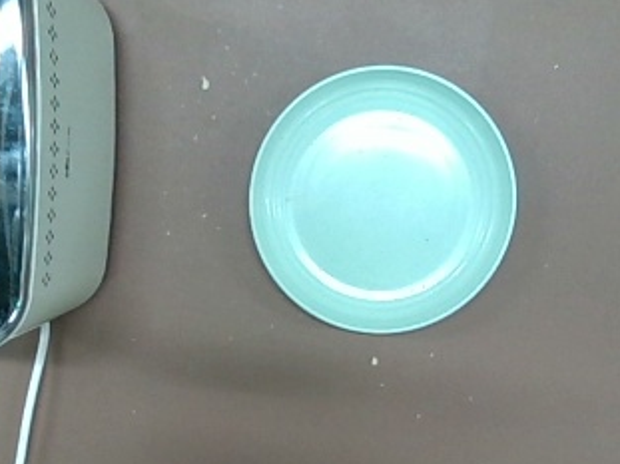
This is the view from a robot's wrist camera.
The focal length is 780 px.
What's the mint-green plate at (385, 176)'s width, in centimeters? roughly 19.8 centimeters
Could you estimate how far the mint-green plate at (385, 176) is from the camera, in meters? roughly 0.589 meters
